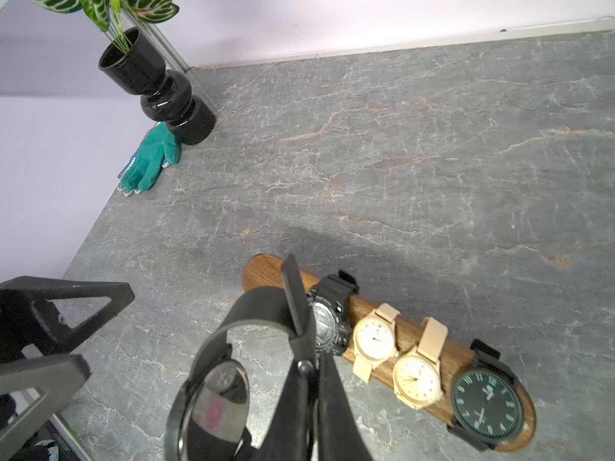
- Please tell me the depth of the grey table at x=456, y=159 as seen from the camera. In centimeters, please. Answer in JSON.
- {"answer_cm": 32.6}
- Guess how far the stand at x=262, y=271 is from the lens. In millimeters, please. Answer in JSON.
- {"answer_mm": 270}
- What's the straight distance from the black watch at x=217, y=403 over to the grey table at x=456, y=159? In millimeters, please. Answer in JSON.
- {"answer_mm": 350}
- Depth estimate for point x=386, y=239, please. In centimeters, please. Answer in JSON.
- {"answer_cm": 32.1}
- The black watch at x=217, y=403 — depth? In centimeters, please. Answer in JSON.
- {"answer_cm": 10.4}
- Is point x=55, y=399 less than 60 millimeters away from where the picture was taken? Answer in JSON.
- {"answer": false}
